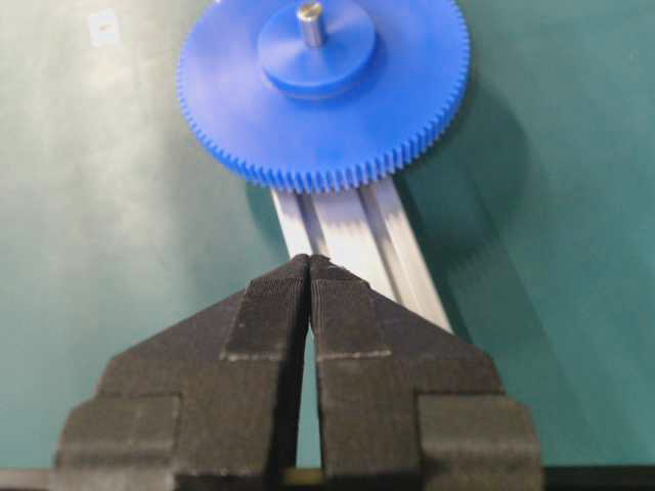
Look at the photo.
**Pick the nearer of point (225, 253) and point (98, 408).**
Between point (225, 253) and point (98, 408), the one more in the foreground is point (98, 408).

**Work out how far point (487, 116) is from the camera's viewpoint.**
By my estimate, point (487, 116) is 35.6 cm from the camera.

**Point (52, 167) is how far from point (80, 318)?**
A straight line from point (80, 318) to point (52, 167) would be 10.2 cm long.

**which is deeper point (541, 343) or point (52, 167)**
As for point (541, 343) and point (52, 167), the farther away is point (52, 167).

**Camera-to-point (80, 318) range?**
The depth of point (80, 318) is 33.8 cm.

**Camera distance of point (607, 207)?**
Relative to the camera, point (607, 207) sits at a depth of 32.1 cm.

**need distance point (98, 408) to point (225, 253)**
Measured in 3D, the distance from point (98, 408) to point (225, 253) is 25.5 cm.

